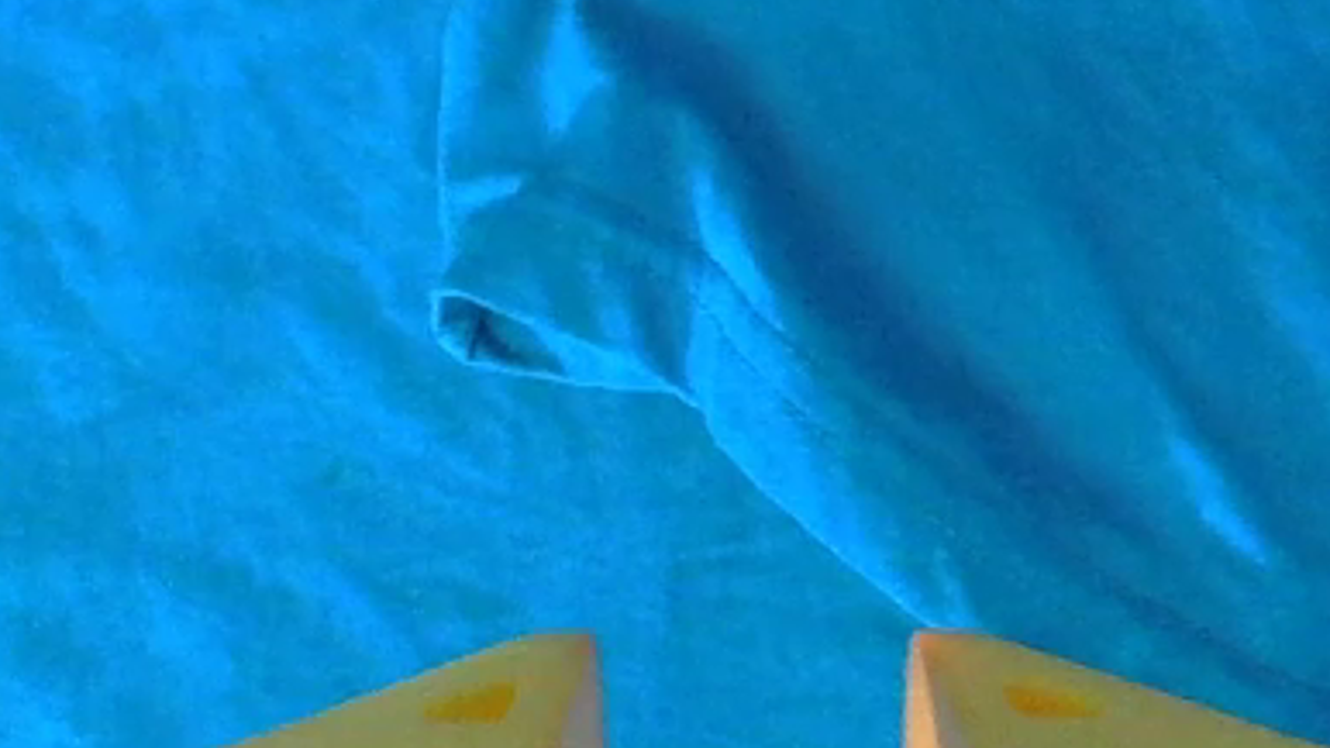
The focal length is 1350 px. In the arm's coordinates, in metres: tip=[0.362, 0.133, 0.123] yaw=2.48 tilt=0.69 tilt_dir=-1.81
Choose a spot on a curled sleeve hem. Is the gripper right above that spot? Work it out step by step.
Curled sleeve hem: at (542, 325)
Going straight down, the gripper lands at: (987, 556)
Gap right in the image: about -0.064 m
Gap up in the image: about 0.033 m
Image right, in the arm's axes = (cos(yaw), sin(yaw)) = (cos(2.48), sin(2.48)) = (-0.789, 0.614)
Image up, in the arm's axes = (-sin(yaw), cos(yaw)) = (-0.614, -0.789)
Move = gap right * image right + gap up * image up = -0.064 * (-0.789, 0.614) + 0.033 * (-0.614, -0.789) = (0.030, -0.065) m
New position = tip + move = (0.362, 0.133) + (0.030, -0.065) = (0.392, 0.068) m
Distance to move = sqrt(0.030^2 + (-0.065)^2) = 0.072 m
Lined up (within 0.02 m)? 0.072 >= 0.02, so no
